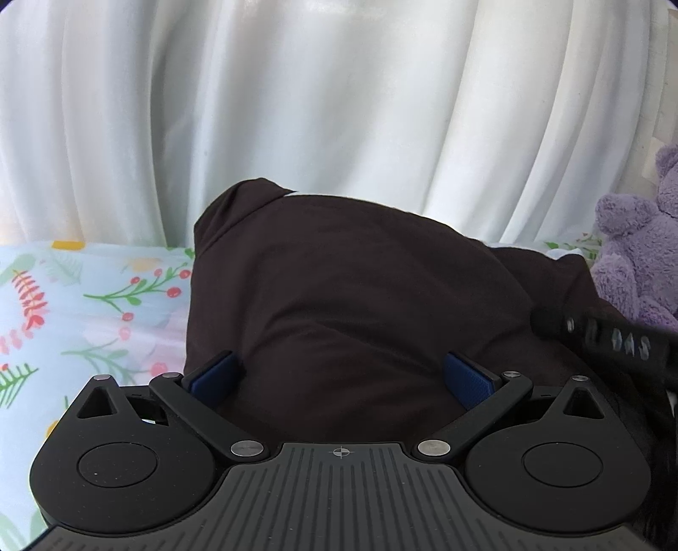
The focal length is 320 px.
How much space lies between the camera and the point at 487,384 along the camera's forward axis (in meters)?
0.092

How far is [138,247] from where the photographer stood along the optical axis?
1.115 feet

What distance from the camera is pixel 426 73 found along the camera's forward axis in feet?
1.057

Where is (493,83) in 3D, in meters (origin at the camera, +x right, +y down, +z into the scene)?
(0.203, -0.263, 0.329)

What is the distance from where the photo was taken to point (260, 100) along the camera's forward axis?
12.56 inches

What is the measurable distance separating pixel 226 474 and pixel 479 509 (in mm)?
48

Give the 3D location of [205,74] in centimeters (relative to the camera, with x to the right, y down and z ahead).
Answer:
(-15.4, -23.2, 27.9)

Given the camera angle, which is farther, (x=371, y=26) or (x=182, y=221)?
(x=182, y=221)

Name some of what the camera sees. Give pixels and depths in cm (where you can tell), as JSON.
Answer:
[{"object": "white curtain", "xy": [339, 106], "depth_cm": 34.3}, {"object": "dark brown garment", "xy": [348, 305]}, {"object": "floral bed sheet", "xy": [85, 305], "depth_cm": 23.0}]

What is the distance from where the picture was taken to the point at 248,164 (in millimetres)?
373

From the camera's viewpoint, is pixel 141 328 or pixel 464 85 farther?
pixel 464 85

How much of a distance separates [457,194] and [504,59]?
0.220m

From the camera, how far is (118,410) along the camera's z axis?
0.063 m

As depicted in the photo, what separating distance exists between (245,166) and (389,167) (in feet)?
0.631

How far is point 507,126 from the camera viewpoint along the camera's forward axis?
1.213 feet

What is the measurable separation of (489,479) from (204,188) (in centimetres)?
42.2

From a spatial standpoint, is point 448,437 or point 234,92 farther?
point 234,92

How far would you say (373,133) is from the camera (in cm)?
37.4
